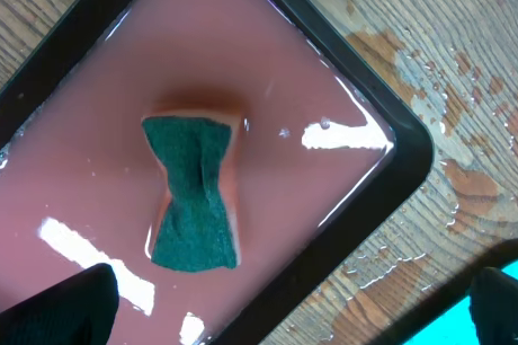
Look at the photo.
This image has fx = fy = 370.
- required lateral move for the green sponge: left
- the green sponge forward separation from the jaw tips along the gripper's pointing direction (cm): 9.8
